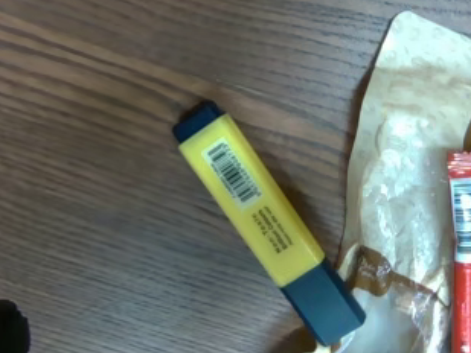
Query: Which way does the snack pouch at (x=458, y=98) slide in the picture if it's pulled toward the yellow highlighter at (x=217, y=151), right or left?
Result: left
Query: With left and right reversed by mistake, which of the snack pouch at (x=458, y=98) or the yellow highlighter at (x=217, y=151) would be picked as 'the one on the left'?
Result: the snack pouch
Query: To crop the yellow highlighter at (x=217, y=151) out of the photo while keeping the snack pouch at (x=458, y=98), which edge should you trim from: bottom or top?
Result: bottom
